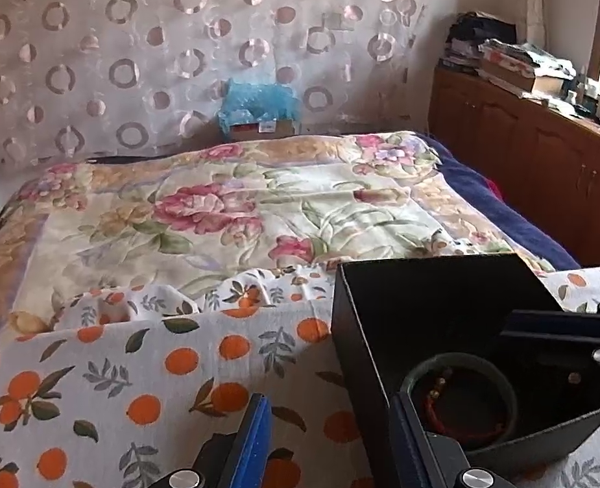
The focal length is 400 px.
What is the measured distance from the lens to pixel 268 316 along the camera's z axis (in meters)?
0.27

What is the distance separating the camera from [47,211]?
3.082 ft

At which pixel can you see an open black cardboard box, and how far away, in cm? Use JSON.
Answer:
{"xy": [436, 292], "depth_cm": 23.9}

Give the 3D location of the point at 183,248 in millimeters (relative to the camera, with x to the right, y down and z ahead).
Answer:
(-249, 4, 836)

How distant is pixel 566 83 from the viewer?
4.655ft

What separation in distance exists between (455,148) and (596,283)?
6.010 ft

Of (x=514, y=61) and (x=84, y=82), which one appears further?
(x=84, y=82)

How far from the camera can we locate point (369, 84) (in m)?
1.95

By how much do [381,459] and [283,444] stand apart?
5.5 cm

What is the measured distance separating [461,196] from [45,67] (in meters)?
1.85

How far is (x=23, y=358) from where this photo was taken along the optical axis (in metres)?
0.23

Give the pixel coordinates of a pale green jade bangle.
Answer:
(462, 397)

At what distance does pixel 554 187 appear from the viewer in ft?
4.44

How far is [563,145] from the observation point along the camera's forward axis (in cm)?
127.7

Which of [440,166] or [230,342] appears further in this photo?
[440,166]

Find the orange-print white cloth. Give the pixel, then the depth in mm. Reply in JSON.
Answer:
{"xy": [125, 383], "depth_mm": 219}

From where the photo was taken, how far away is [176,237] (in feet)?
2.87

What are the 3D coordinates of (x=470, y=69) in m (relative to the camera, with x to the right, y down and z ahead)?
(0.848, -0.938, 1.797)

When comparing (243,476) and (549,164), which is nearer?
(243,476)

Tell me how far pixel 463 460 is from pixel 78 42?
202.2cm
